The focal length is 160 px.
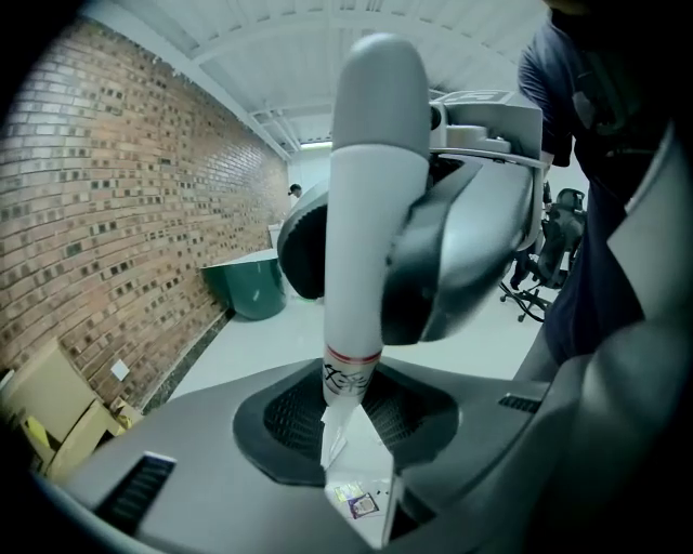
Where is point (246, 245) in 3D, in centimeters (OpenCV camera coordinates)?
(-123.6, -33.4, 196.6)

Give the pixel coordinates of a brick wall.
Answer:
(120, 218)

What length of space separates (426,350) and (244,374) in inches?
48.15

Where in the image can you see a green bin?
[251, 287]

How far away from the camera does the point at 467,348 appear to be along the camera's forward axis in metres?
0.873

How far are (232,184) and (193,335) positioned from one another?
167.4 centimetres

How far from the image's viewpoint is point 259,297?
1326 mm

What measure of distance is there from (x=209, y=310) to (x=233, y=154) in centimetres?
182.5

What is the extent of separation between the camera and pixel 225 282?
112.6 cm

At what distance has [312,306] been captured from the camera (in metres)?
1.675

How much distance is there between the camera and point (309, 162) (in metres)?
3.791

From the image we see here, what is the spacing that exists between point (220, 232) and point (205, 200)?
35.9cm

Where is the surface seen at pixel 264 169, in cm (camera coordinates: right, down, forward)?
(-134.0, -179.9, 247.7)

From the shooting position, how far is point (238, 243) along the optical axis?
178.6 centimetres

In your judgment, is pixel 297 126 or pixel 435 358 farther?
pixel 297 126

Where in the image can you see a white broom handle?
[363,218]

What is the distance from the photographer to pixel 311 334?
4.157 feet

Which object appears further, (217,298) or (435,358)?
(217,298)

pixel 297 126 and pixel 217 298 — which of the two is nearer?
pixel 217 298

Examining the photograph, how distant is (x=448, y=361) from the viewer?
81.8 cm
